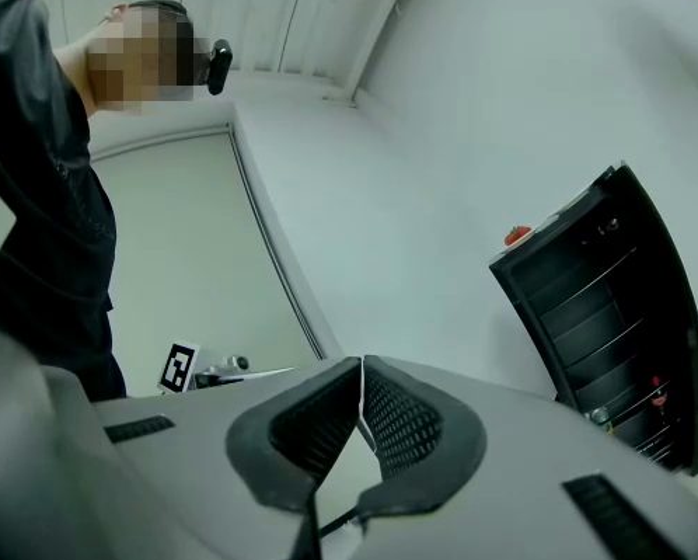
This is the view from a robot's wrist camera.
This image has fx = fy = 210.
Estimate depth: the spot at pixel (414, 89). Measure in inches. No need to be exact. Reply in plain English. About 41 inches from the camera.
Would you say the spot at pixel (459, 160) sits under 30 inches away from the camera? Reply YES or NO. NO.
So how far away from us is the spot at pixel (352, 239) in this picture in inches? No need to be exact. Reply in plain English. Roughly 34 inches.
